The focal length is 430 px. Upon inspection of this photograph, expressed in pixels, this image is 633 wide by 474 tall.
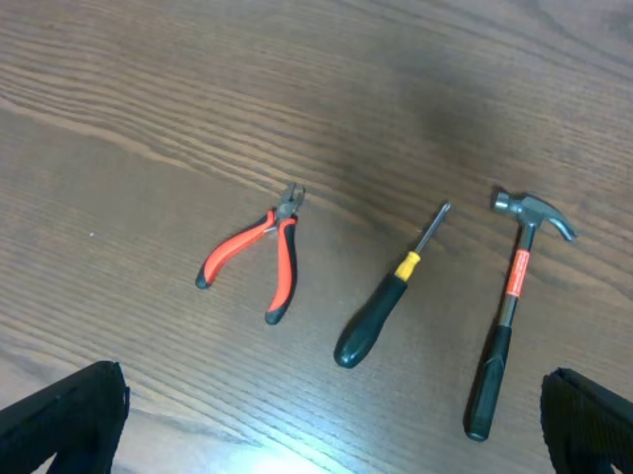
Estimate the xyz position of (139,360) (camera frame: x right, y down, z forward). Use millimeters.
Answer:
(-136, 95, 333)

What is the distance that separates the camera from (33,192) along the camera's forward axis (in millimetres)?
374

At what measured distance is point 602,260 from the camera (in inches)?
12.64

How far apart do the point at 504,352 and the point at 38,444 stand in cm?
30.0

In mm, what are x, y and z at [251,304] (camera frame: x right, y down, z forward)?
(-50, 53, 336)

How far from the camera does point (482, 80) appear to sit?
0.365m

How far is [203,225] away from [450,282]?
0.663ft

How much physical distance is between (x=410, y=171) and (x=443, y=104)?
6.9cm

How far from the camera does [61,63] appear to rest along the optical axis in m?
0.404

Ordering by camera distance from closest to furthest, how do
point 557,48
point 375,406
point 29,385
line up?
point 375,406, point 29,385, point 557,48

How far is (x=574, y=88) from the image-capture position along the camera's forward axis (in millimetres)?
356

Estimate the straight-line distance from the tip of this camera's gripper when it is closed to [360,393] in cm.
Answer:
23.5

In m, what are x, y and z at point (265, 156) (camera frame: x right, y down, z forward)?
(-0.043, -0.069, 0.365)

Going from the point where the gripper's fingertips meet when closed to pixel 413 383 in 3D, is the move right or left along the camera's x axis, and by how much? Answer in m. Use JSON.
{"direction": "right", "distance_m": 0.068}

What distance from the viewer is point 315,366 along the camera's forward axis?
321mm

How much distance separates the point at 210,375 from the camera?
326 mm

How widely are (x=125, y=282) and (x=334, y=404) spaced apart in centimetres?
19.0

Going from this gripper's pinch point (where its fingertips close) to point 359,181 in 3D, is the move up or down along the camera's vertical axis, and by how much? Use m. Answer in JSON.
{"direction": "up", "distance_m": 0.080}

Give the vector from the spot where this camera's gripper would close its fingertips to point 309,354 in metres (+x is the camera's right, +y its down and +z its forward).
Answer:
(-0.008, 0.055, 0.228)

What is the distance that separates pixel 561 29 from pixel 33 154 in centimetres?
48.0

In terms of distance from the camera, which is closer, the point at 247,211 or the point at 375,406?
the point at 375,406

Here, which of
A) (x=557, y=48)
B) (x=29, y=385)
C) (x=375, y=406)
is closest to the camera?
(x=375, y=406)

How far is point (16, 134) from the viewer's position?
1.277 feet

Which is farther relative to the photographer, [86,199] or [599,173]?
[86,199]

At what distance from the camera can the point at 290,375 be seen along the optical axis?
0.321 metres

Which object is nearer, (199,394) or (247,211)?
(199,394)

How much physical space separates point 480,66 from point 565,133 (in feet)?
0.303
